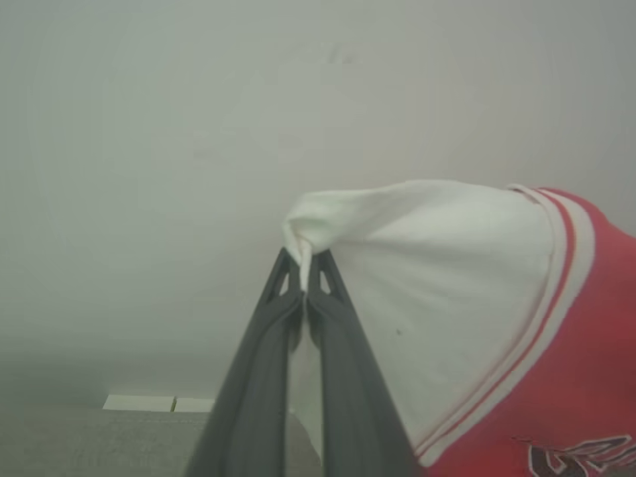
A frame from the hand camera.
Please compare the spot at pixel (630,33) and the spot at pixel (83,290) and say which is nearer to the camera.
Going with the spot at pixel (630,33).
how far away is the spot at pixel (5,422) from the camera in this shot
Roughly 22.4 cm from the viewpoint.
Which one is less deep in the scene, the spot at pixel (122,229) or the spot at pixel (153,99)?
The closer one is the spot at pixel (153,99).
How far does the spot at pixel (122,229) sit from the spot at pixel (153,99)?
They're about 13.8 cm apart.
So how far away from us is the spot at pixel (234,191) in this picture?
Depth: 30.9 cm.
